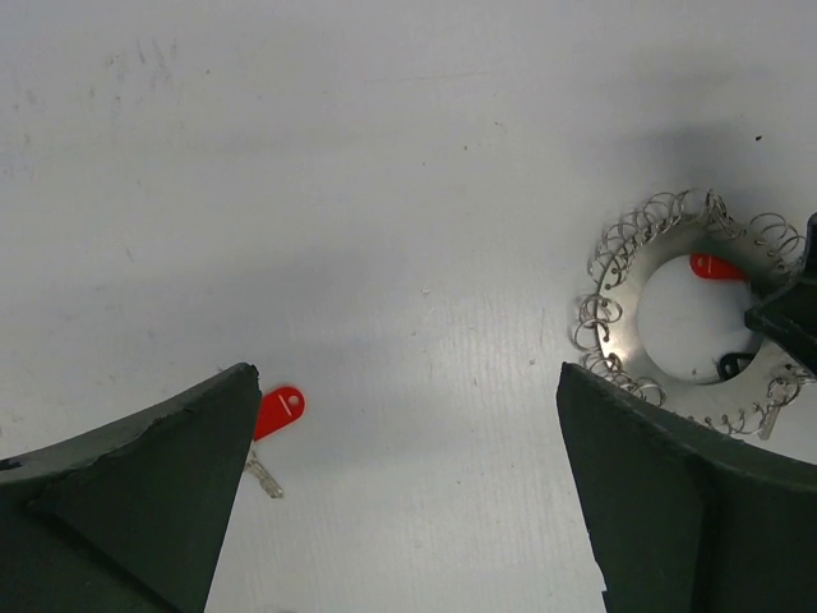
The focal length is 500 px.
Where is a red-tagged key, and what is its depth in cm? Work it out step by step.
Location: (710, 267)
Edge pixels: (690, 266), (739, 268)
Apparent size = √((739 - 690)² + (268 - 266)²) = 49 px
Actual size ≈ 3.4 cm
Distance = focal length × actual size / apparent size = 500 × 3.4 / 49 = 34.7 cm
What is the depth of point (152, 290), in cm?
30.5
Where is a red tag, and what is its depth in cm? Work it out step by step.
Location: (282, 405)
Edge pixels: (266, 394), (282, 426)
Apparent size = √((282 - 266)² + (426 - 394)²) = 36 px
Actual size ≈ 2.2 cm
Distance = focal length × actual size / apparent size = 500 × 2.2 / 36 = 30.6 cm
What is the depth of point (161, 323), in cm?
30.4
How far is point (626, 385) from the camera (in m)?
0.32
